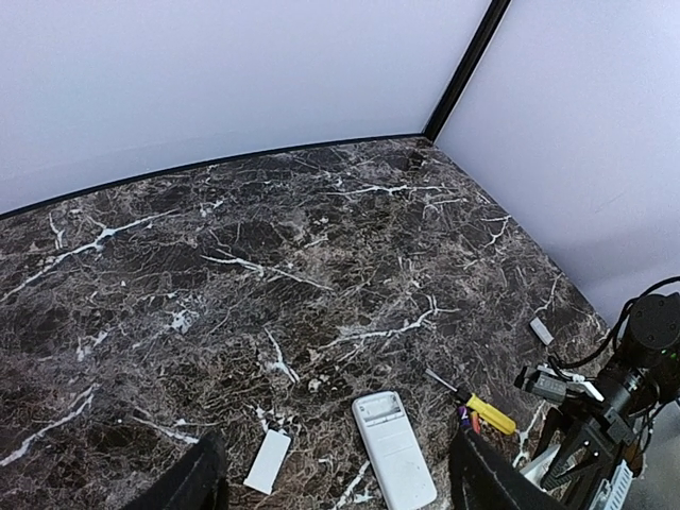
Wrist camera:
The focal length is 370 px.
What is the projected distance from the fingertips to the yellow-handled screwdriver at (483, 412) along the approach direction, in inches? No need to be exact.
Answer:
9 in
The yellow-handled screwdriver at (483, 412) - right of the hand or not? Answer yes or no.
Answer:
yes
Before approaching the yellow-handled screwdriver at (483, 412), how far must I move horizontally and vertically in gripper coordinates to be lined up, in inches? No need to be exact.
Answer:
7 in to the right; 10 in down
